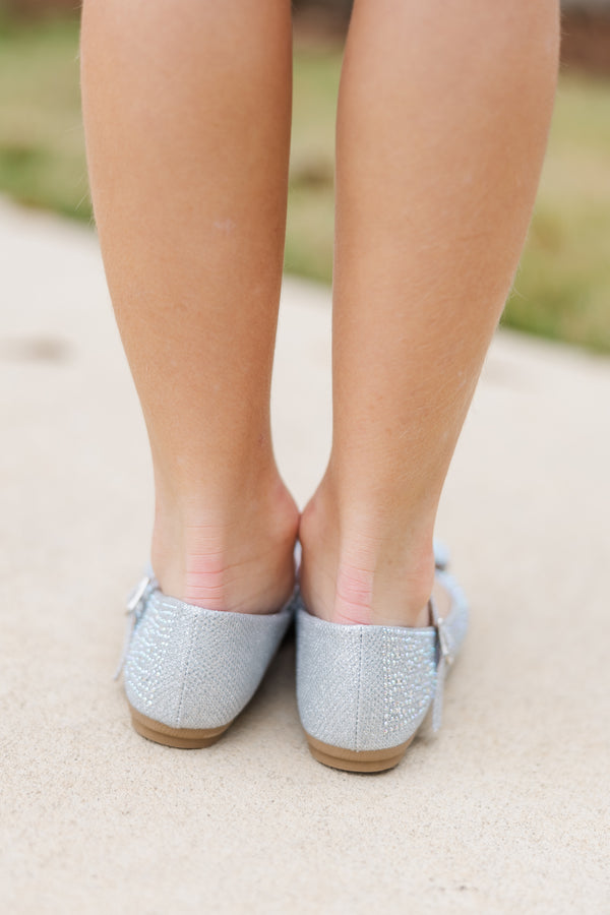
| closer to camera (the spot at pixel (554,673) vs the shoe seen at (374,680)) | The shoe seen at (374,680). |
| lens-to-tan rubber sole seen at (356,756) distance | 58.4 centimeters. |
| the shoe heel counter seen at (159,664) depth value | 58.9 centimeters. |
